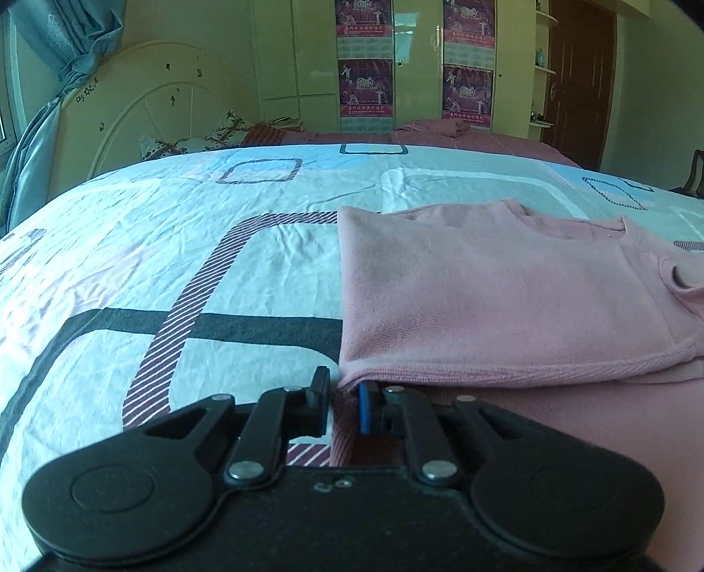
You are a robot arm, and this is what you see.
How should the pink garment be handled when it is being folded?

Grip the fabric gently by its edge and fold it slowly to avoid creases.

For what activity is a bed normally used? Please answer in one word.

Sleeping

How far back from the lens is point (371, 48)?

1.79 m.

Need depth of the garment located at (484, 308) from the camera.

0.18 m.

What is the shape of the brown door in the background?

Tall and rectangular

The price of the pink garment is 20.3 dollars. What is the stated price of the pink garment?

20.3 dollars

